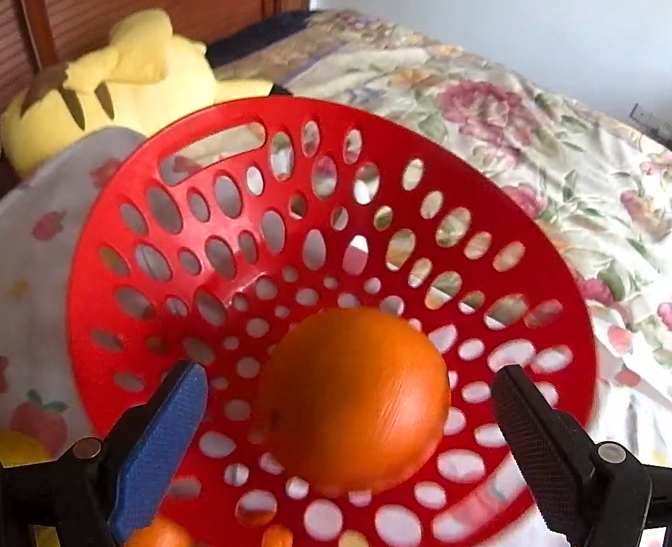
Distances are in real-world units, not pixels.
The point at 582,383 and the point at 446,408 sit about 5.5 cm from each other.
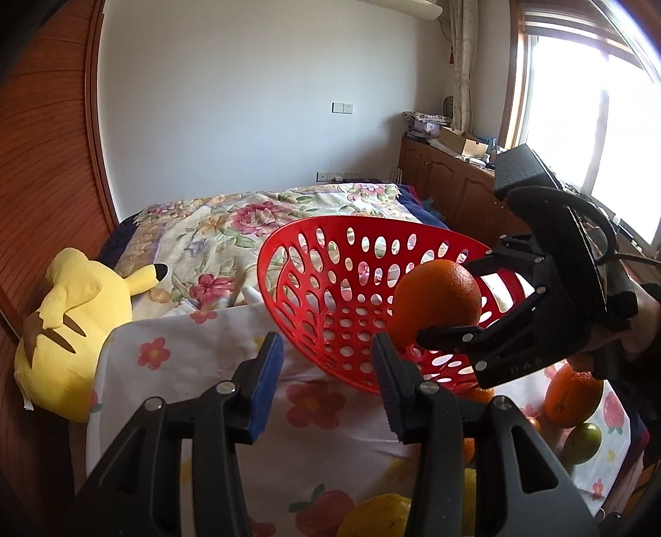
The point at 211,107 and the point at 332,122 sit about 92.0 cm from each other.
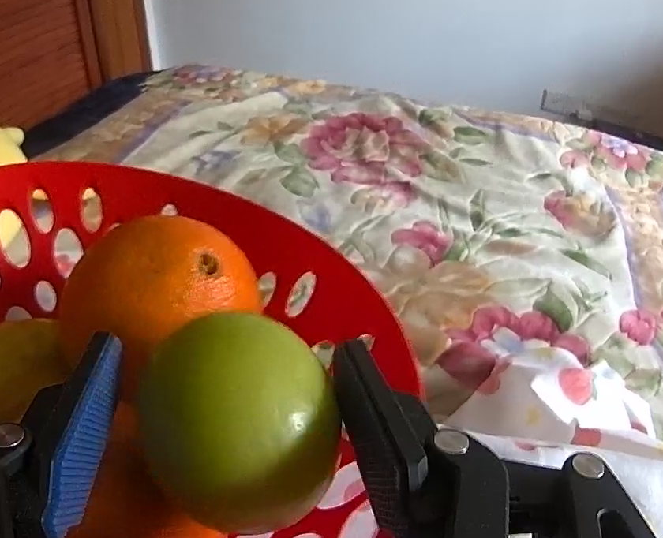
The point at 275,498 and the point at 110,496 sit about 4.5 cm from each other.
